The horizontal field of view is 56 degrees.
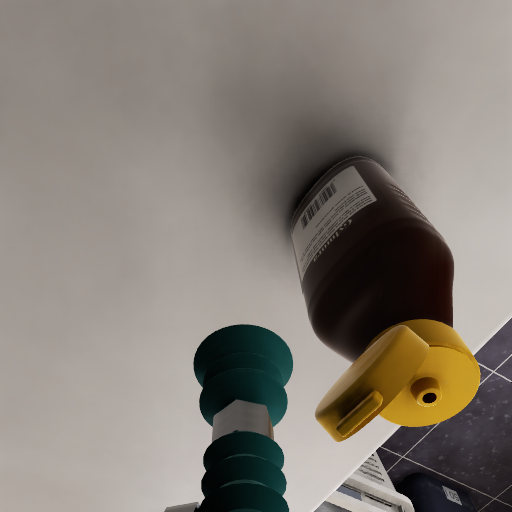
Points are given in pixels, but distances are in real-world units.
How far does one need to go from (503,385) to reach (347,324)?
164.6cm

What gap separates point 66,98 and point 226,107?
0.298 feet

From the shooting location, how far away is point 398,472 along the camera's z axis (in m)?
1.77

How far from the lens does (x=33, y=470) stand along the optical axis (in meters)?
0.42

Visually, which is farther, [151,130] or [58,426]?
[58,426]

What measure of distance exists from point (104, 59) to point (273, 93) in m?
0.10

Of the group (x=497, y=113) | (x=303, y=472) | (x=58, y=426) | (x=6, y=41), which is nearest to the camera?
(x=6, y=41)

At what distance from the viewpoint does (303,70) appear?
0.27 m

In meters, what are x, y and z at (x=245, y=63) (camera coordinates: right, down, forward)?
(-0.006, -0.107, 0.270)

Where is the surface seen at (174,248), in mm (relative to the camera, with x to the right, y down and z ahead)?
(-54, -5, 322)

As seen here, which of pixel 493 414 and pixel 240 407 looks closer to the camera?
pixel 240 407

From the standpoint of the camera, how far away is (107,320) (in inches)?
13.65

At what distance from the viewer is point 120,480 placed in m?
0.42

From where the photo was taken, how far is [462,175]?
0.30 meters

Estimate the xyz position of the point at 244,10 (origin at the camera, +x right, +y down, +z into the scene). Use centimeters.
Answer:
(-0.6, -13.0, 25.8)

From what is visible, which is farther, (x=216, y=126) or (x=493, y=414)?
(x=493, y=414)

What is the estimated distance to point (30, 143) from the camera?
0.29 m

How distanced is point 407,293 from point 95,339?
0.822 feet

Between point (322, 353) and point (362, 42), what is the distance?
0.705ft

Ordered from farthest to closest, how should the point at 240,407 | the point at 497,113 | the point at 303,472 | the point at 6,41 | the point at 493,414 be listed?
1. the point at 493,414
2. the point at 303,472
3. the point at 497,113
4. the point at 6,41
5. the point at 240,407

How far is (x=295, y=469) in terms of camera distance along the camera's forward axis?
42.4 cm

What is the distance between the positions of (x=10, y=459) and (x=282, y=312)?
268 mm

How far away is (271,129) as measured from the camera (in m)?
0.29
